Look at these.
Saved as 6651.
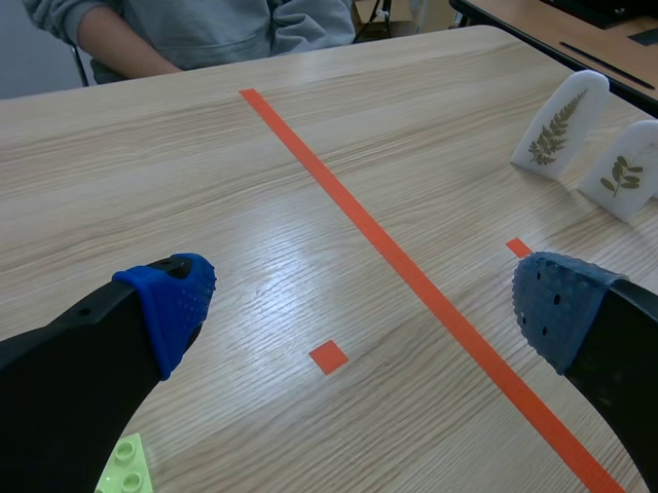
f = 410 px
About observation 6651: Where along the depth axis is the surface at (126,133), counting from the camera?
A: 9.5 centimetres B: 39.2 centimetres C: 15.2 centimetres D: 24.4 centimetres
B
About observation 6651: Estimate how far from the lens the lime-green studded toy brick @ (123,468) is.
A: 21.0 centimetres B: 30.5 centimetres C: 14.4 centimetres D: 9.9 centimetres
A
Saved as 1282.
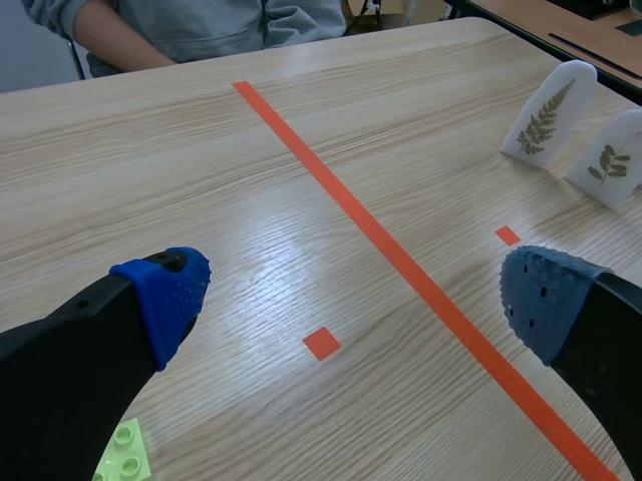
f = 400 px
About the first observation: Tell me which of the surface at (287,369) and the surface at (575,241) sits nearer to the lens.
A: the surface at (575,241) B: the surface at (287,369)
B
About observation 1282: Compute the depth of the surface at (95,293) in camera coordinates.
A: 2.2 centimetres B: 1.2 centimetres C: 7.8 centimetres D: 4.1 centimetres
C
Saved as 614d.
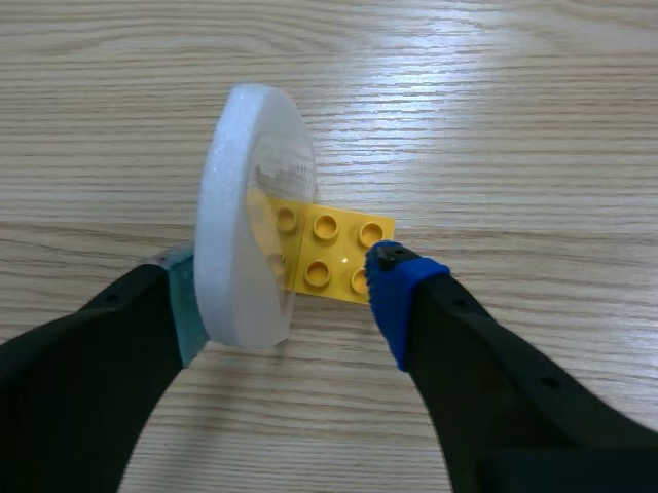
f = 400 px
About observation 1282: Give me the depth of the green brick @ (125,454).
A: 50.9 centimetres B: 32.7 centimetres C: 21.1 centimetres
C
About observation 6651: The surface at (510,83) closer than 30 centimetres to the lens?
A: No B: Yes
A
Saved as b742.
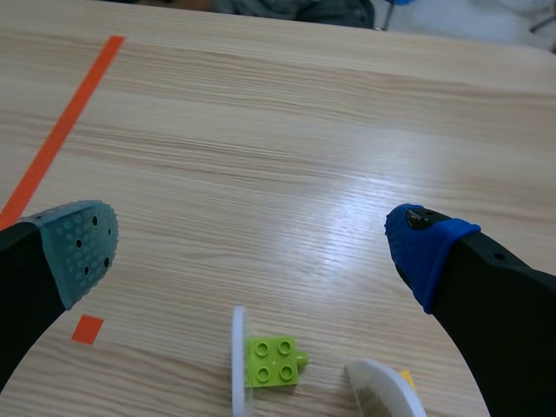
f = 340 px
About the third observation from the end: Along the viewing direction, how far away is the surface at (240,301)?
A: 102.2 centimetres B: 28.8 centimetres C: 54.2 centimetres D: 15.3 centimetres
B
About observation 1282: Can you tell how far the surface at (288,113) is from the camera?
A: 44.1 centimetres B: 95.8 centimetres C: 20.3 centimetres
A
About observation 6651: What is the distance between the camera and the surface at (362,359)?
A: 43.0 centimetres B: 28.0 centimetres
B
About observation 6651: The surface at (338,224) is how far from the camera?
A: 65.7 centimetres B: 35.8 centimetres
B
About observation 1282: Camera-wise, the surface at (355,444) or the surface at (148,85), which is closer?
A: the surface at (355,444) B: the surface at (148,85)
A
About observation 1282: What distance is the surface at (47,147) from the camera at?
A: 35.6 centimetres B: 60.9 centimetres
A
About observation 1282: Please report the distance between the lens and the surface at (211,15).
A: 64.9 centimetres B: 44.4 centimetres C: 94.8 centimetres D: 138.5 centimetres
A
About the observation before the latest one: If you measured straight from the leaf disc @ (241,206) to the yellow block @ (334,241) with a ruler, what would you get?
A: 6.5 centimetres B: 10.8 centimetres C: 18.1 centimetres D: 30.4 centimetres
A
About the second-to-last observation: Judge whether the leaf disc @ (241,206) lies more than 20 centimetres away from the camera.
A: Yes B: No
B
